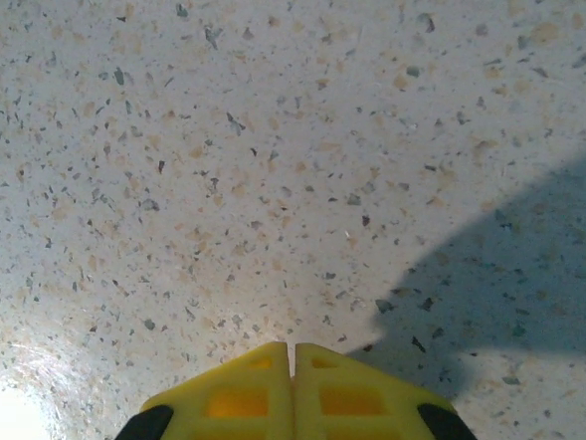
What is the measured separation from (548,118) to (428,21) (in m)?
0.033

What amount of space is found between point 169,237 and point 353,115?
0.062 meters

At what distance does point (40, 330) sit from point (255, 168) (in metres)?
0.100

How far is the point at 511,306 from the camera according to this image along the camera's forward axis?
0.086 metres

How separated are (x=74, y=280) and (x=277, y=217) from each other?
0.247ft

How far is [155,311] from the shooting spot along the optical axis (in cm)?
11.7

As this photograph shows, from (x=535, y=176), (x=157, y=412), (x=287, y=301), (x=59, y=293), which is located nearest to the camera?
(x=157, y=412)

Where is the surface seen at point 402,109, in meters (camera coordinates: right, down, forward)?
(0.025, -0.025, 0.089)

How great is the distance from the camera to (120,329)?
0.401ft

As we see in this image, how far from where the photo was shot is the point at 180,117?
107 millimetres

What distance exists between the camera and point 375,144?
0.092 m

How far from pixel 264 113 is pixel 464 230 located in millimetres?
56

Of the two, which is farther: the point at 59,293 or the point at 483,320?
the point at 59,293

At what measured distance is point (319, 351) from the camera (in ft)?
0.275

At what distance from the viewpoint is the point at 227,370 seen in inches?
2.97

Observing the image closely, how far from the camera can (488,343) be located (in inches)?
3.47

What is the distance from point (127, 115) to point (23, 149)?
0.045 m

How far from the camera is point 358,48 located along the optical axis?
90mm

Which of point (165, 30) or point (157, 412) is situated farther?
point (165, 30)

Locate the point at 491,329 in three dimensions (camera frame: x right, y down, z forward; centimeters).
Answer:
(4.5, 2.5, 8.8)

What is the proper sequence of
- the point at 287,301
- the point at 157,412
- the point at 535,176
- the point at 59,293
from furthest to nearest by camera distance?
the point at 59,293 > the point at 287,301 > the point at 535,176 > the point at 157,412

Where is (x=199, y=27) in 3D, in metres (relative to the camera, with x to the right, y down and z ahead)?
(-0.025, -0.051, 0.103)

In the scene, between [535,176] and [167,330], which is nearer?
[535,176]
